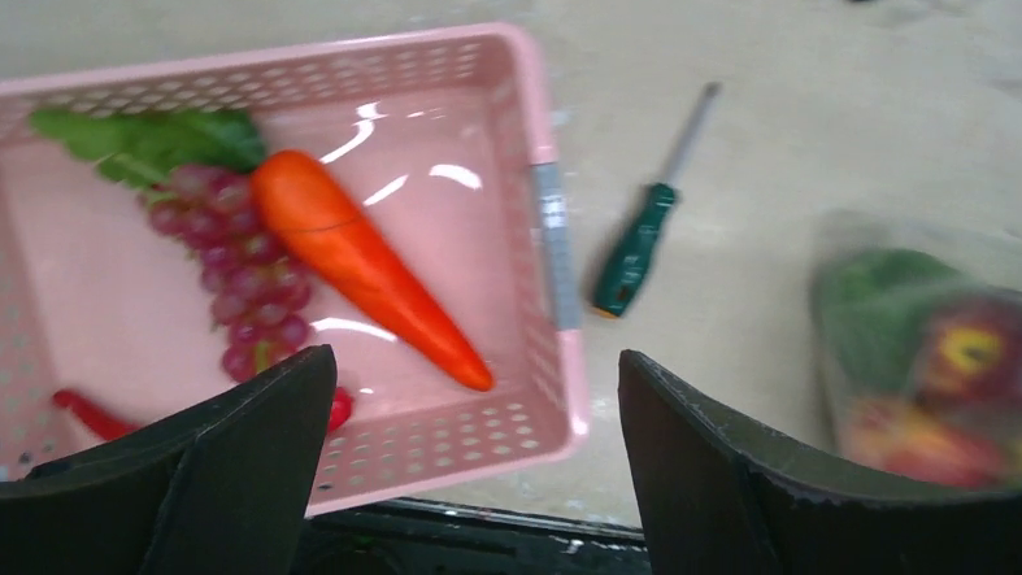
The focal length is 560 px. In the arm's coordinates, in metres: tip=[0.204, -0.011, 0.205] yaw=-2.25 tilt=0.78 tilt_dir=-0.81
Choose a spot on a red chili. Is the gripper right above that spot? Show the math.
Red chili: at (104, 425)
Spot straight below the gripper: (446, 283)
Gap right in the picture ≈ -0.191 m
Gap up in the picture ≈ -0.078 m
Picture right, in the arm's axes = (cos(yaw), sin(yaw)) = (cos(-2.25), sin(-2.25)) = (-0.628, -0.778)
Picture up, in the arm's axes = (-sin(yaw), cos(yaw)) = (0.778, -0.628)
Move = gap right × picture right + gap up × picture up = -0.191 × (-0.628, -0.778) + (-0.078) × (0.778, -0.628) = (0.059, 0.198) m
Goal = tip + move = (0.204, -0.011) + (0.059, 0.198) = (0.263, 0.187) m
Distance to move = √(0.059² + 0.198²) = 0.207 m
Lined up (within 0.02 m)? 0.207 ≥ 0.02, so no
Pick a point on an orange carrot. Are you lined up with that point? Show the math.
Orange carrot: at (311, 214)
Spot straight below the gripper: (446, 283)
Gap right in the picture ≈ -0.070 m
Gap up in the picture ≈ 0.040 m
Picture right, in the arm's axes = (cos(yaw), sin(yaw)) = (cos(-2.25), sin(-2.25)) = (-0.628, -0.778)
Picture up, in the arm's axes = (-sin(yaw), cos(yaw)) = (0.778, -0.628)
Move = gap right × picture right + gap up × picture up = -0.070 × (-0.628, -0.778) + 0.040 × (0.778, -0.628) = (0.075, 0.029) m
Goal = tip + move = (0.204, -0.011) + (0.075, 0.029) = (0.279, 0.018) m
Distance to move = √(0.075² + 0.029²) = 0.080 m
Lined up (within 0.02 m)? 0.080 ≥ 0.02, so no
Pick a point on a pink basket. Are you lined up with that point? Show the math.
Pink basket: at (77, 312)
Spot straight below the gripper: (446, 283)
Gap right in the picture ≈ -0.209 m
Gap up in the picture ≈ -0.015 m
Picture right, in the arm's axes = (cos(yaw), sin(yaw)) = (cos(-2.25), sin(-2.25)) = (-0.628, -0.778)
Picture up, in the arm's axes = (-sin(yaw), cos(yaw)) = (0.778, -0.628)
Move = gap right × picture right + gap up × picture up = -0.209 × (-0.628, -0.778) + (-0.015) × (0.778, -0.628) = (0.120, 0.172) m
Goal = tip + move = (0.204, -0.011) + (0.120, 0.172) = (0.324, 0.161) m
Distance to move = √(0.120² + 0.172²) = 0.210 m
Lined up (within 0.02 m)? 0.210 ≥ 0.02, so no
